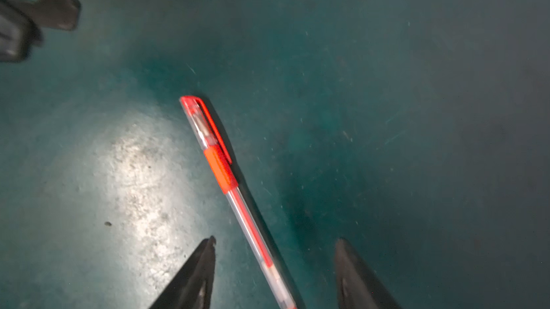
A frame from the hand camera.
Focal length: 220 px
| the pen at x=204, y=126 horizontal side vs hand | left |
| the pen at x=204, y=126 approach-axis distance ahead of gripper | 6.9 centimetres |
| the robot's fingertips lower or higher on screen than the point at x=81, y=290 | higher |
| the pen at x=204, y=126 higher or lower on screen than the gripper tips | higher |
